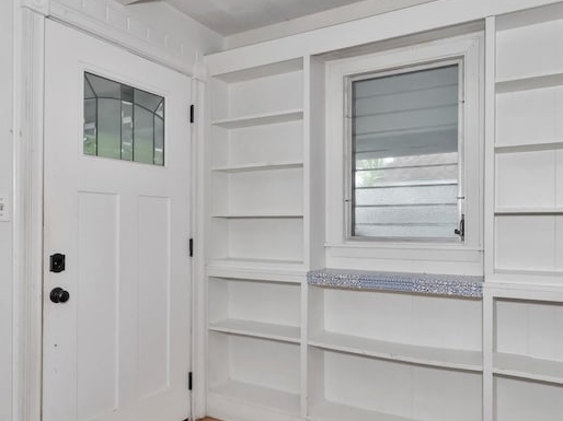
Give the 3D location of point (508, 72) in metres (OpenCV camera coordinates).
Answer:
(1.19, -0.72, 2.39)

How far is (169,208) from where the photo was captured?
278 centimetres

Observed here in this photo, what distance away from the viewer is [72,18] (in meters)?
2.21

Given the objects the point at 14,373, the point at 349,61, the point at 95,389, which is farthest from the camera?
the point at 349,61

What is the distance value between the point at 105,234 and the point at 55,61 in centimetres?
87

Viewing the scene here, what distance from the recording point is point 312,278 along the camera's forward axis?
2.66m

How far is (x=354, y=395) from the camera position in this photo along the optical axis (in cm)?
280

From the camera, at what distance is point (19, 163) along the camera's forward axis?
199 cm

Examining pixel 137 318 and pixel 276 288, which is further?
pixel 276 288

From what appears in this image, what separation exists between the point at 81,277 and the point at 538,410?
2.41m

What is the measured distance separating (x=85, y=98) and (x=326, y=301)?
1.83m

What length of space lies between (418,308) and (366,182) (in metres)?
0.82

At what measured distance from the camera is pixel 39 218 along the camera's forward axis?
6.79 feet

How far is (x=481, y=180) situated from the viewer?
8.08ft

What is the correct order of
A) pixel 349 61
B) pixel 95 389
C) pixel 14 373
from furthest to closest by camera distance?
pixel 349 61 → pixel 95 389 → pixel 14 373

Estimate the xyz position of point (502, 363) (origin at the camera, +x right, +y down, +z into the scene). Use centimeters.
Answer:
(108, 75, 223)

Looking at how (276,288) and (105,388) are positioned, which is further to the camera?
(276,288)

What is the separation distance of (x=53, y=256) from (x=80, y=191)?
34 centimetres

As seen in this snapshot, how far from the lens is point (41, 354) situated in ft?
6.81

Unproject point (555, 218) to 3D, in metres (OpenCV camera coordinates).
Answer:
(1.39, 0.04, 2.31)

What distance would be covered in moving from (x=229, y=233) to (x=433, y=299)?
1461 mm

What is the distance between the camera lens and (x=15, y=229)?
6.50 ft

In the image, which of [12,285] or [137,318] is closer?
[12,285]
